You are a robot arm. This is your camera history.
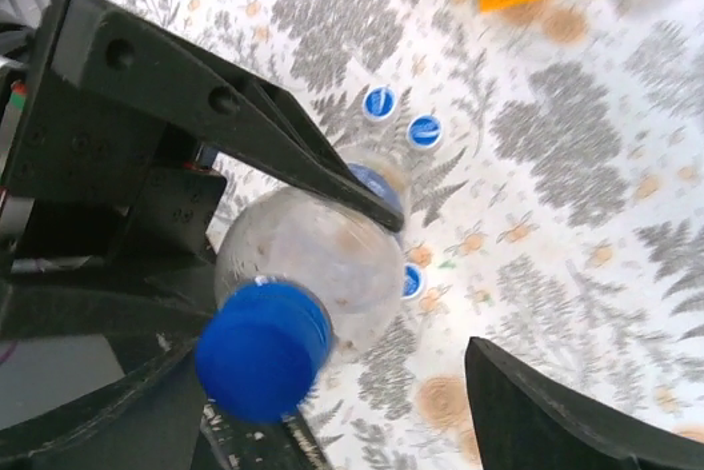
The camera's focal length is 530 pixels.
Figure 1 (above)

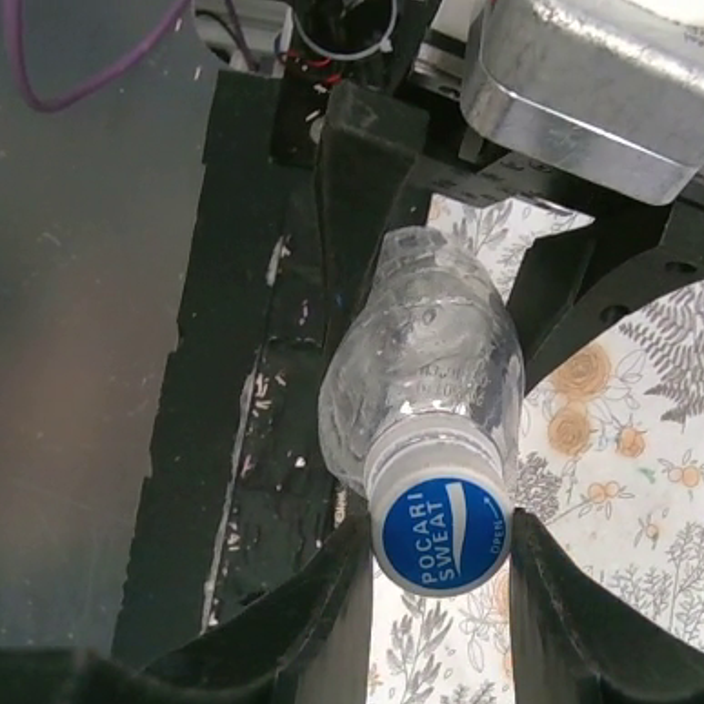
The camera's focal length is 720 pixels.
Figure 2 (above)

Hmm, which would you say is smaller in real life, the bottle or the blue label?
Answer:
blue label
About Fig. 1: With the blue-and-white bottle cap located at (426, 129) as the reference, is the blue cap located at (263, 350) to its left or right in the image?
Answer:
left
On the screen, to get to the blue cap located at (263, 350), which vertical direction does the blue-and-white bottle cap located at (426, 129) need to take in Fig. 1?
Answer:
down
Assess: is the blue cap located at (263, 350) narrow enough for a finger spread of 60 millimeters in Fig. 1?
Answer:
yes
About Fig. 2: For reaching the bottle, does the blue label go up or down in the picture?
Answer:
up
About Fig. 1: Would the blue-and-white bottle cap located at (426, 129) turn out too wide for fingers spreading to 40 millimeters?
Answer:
no
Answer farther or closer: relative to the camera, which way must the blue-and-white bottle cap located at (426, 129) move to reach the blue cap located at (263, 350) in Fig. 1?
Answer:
closer
